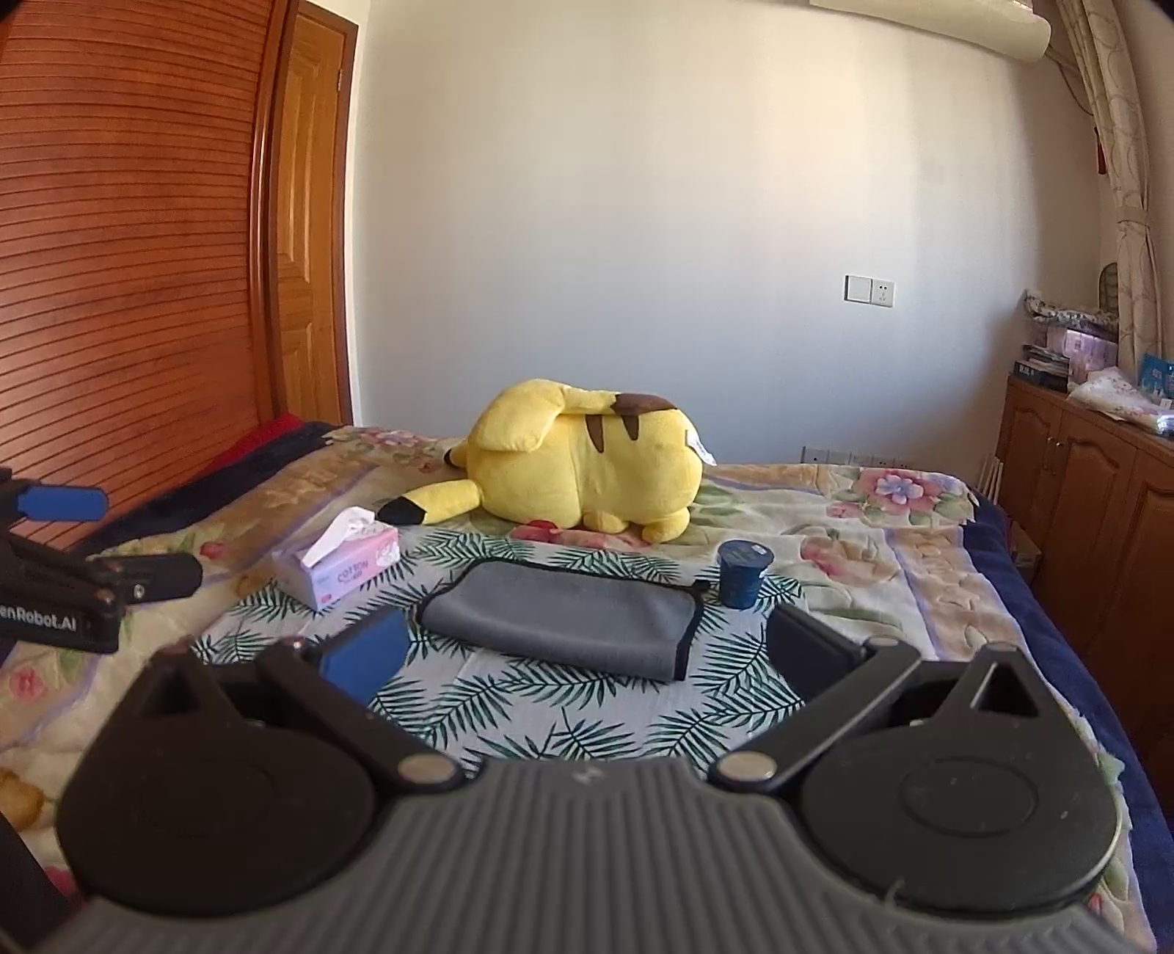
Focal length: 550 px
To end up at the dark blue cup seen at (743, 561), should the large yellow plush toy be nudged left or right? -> right
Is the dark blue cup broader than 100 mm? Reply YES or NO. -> NO
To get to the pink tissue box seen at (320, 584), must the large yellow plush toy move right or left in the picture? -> left
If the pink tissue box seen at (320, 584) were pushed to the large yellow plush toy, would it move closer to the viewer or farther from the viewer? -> farther
